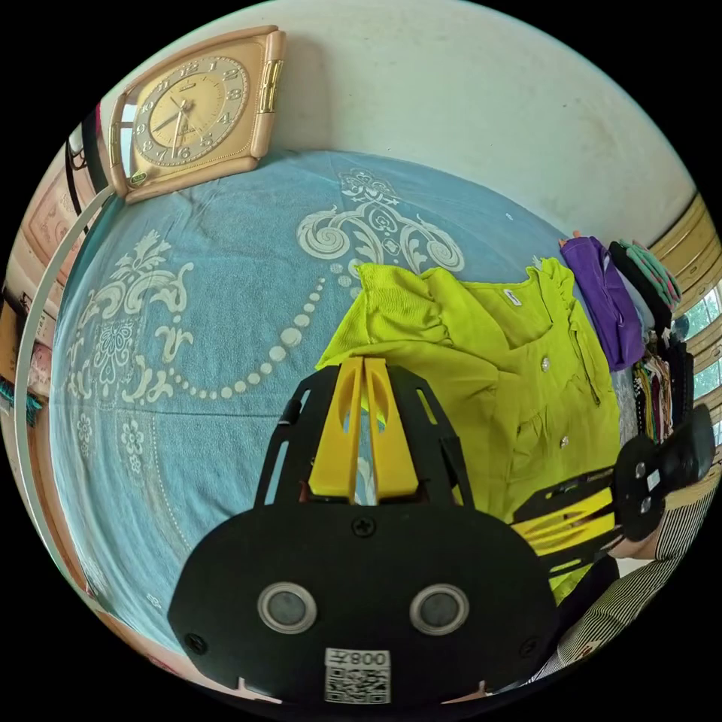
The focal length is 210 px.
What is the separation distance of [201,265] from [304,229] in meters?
0.151

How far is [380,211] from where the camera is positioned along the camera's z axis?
0.294 metres

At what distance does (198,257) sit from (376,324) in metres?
0.264

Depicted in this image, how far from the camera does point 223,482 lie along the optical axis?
0.158m

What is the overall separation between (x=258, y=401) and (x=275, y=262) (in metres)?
0.171

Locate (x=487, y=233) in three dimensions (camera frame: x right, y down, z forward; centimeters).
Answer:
(26.2, -28.1, 34.5)

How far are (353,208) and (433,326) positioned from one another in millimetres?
242

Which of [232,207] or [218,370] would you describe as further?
[232,207]

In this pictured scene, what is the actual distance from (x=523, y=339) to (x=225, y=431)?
40.8 centimetres

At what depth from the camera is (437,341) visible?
0.705ft

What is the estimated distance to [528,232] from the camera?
1.349 ft

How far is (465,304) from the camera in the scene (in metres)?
0.225

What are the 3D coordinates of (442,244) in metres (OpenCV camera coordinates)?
(0.131, -0.204, 0.301)

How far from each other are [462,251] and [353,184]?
236 mm

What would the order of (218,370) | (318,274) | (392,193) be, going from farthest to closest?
(392,193) → (318,274) → (218,370)

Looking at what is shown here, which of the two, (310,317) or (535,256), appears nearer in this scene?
(310,317)

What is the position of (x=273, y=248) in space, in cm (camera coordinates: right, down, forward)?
(-11.9, -15.6, 23.7)

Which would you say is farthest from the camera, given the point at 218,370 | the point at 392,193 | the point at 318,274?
the point at 392,193

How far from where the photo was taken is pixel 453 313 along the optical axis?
0.222 metres

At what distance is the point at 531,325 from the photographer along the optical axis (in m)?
0.282

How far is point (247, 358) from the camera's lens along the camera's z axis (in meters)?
0.196

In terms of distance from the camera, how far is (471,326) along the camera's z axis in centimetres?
22.0
